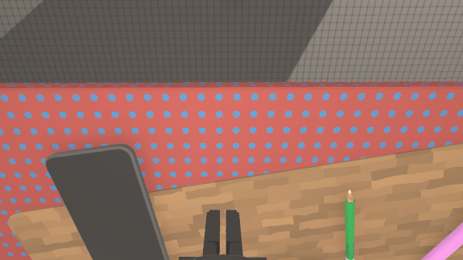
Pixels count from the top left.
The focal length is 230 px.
[request] The marker at 447,246 — how far ahead of the fingertips along the approach axis? Roughly is fine. Tell me briefly.
[reply] The marker at 447,246: 4 cm.
[request] Where does the pen at 350,237 sit, left or right, with respect to the gripper? Tell me briefly.
[reply] Going by the photo, right.
[request] Could you work out the full three-part move from my fingertips to point 416,227? Roughly is fine. Tell me briefly.
[reply] It needs 19 cm to the right, 6 cm down and 5 cm forward.
[request] In order to align with the phone, should the arm translate left or right? Tell me briefly.
[reply] The phone? left.
[request] how do i move the hand so it points straight at the marker at 447,246, left/right and up/down
Roughly is fine. Tell me briefly.
[reply] 22 cm to the right and 7 cm down.
[request] How far forward of the tool tip is point 87,214, along the tool axis? Roughly is fine. Tell me briefly.
[reply] 4 cm from the fingertips.
[request] Compute the lateral displacement of point 87,214 from the center of the fingertips. Roughly is fine. Tell me briefly.
[reply] It comes to 12 cm to the left.
[request] How far does the hand have to reach forward to get level with the phone? Roughly is fine. Tell me briefly.
[reply] The phone is 4 cm ahead.
